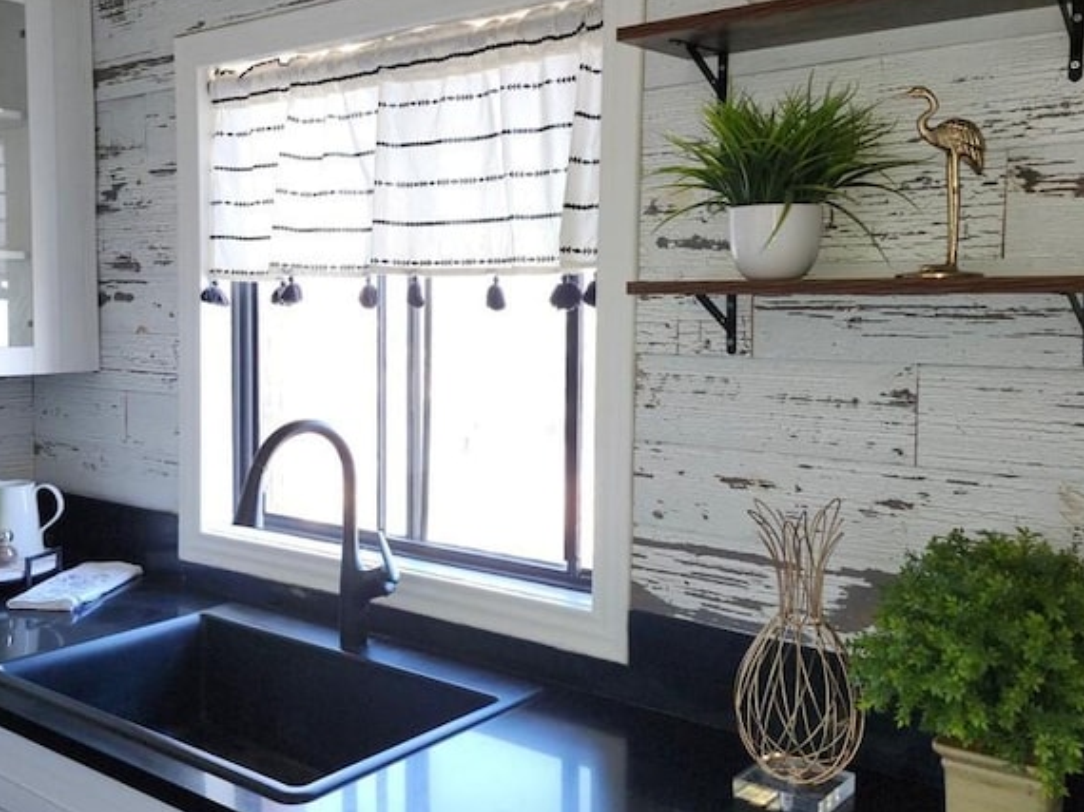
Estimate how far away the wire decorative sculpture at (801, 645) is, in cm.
151.3
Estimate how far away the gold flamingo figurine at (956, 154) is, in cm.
132.1
